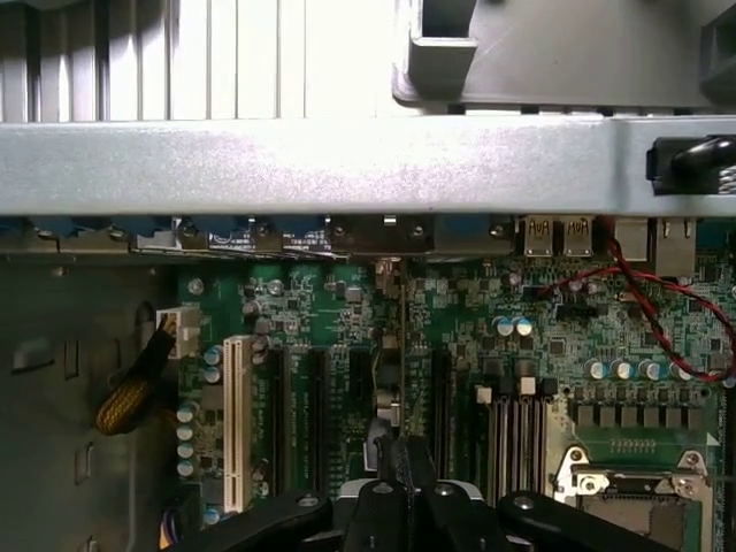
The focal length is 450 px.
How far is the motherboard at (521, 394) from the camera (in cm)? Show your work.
Physical size ≈ 27.5 cm
Edge pixels: (180, 376), (726, 406)
Apparent size = √((726 - 180)² + (406 - 376)²) = 547 px
Distance = focal length · physical size / apparent size = 450 · 27.5 / 547 = 22.6 cm
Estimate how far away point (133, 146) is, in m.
0.079
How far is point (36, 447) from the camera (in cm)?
15.3
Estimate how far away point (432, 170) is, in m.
0.077
